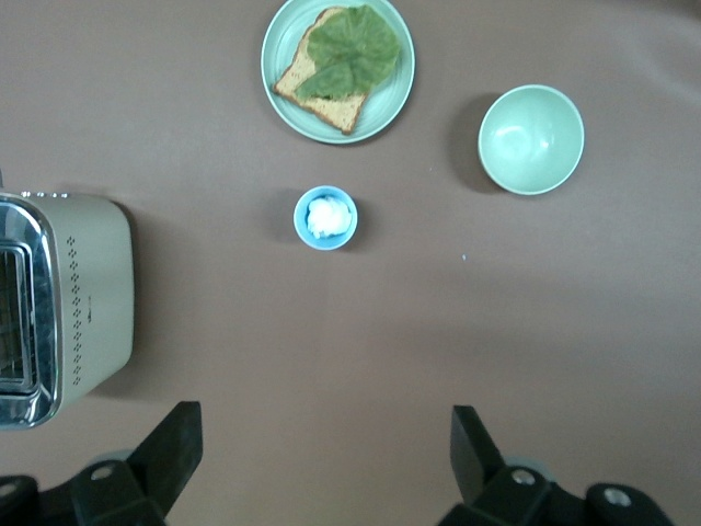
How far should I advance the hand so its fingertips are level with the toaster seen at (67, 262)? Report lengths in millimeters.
Around 293 mm forward.
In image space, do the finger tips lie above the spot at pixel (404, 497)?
Yes.
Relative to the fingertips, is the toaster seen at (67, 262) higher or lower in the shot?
In the shot, the toaster seen at (67, 262) appears higher than the fingertips.
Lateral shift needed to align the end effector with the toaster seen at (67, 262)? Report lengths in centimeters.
Just about 30 cm left.
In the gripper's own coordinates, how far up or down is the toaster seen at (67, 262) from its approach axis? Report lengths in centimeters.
Shift 4 cm up.
